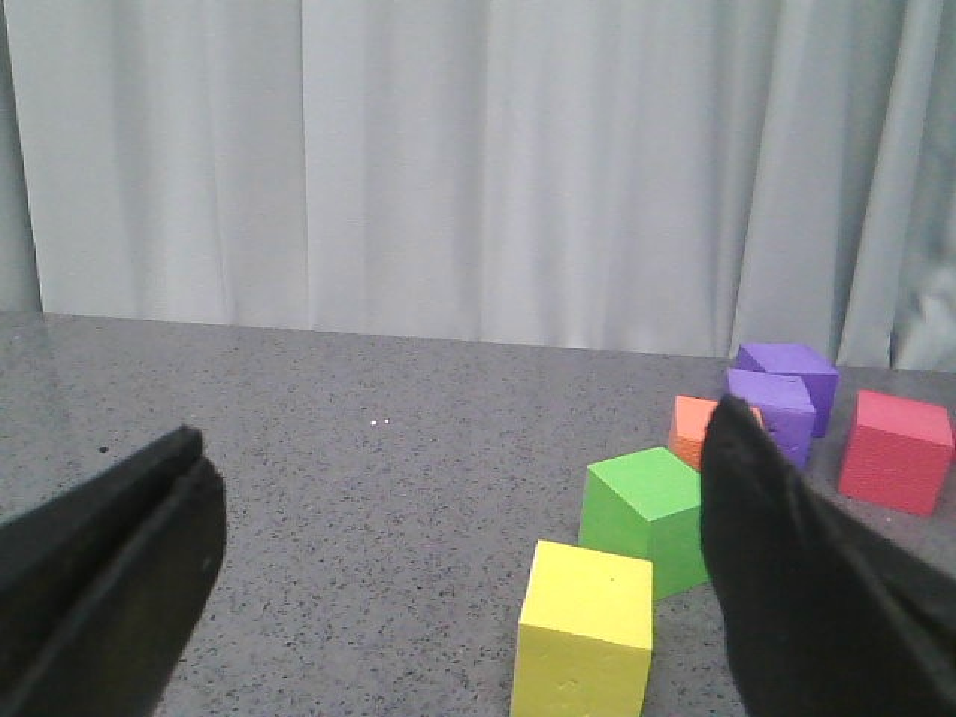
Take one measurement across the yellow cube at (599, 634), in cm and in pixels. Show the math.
Physical size ≈ 5.9 cm
Edges: (518, 627), (651, 640)
Size in pixels = sqrt((651 - 518)^2 + (640 - 627)^2) = 134 px
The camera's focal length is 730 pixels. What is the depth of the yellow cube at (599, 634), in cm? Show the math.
Distance from the camera = focal length * physical size / size in pixels = 730 * 5.9 / 134 = 32.1 cm
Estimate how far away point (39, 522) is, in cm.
7.1
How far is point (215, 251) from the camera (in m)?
0.766
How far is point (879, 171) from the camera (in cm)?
68.3
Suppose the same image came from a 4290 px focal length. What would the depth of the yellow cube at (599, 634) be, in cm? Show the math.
Distance from the camera = focal length * physical size / size in pixels = 4290 * 5.9 / 134 = 188.9 cm
